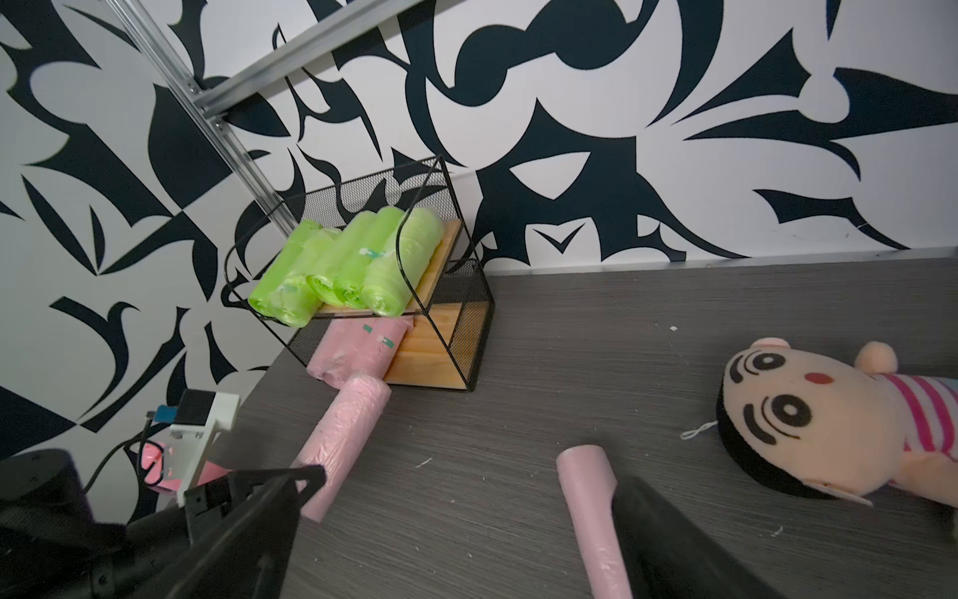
Drawing a vertical line through the green-labelled roll at x=351, y=275, how many of the plush doll and the green-labelled roll at x=351, y=275 lie strictly to its left in the picture: none or one? -> None.
If depth is the z coordinate along the optical axis, pointing away from the lens, is the depth of the pink roll at x=341, y=433 lower than that of the plush doll? -> No.
If the plush doll were pushed straight away from the pink roll at x=341, y=433, which way would it move from the camera's view, right or left? -> Right.
Pulled directly away from the camera, would the plush doll lead the way ahead of the pink roll at x=341, y=433? -> No.
